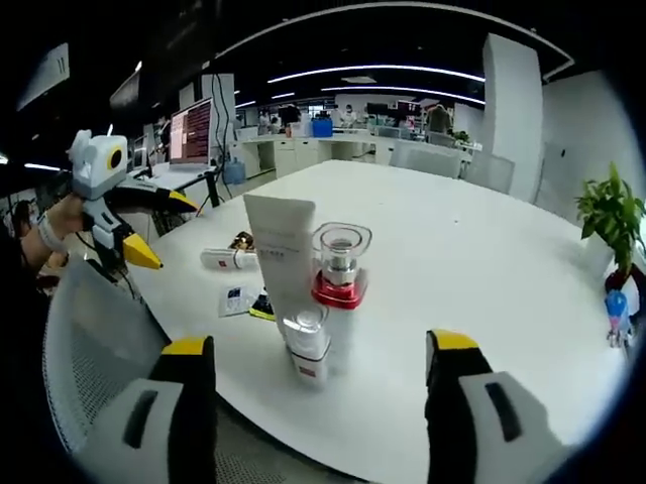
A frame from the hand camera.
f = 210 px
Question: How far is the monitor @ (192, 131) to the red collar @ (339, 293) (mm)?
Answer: 740 mm

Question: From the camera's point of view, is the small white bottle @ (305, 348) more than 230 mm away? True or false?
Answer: false

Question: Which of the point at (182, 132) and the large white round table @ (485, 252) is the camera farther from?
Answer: the point at (182, 132)

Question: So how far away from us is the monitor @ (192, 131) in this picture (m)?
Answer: 0.557 m

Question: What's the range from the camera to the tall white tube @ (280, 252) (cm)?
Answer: 15.8 cm

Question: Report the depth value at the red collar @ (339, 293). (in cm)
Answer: 14.4 cm

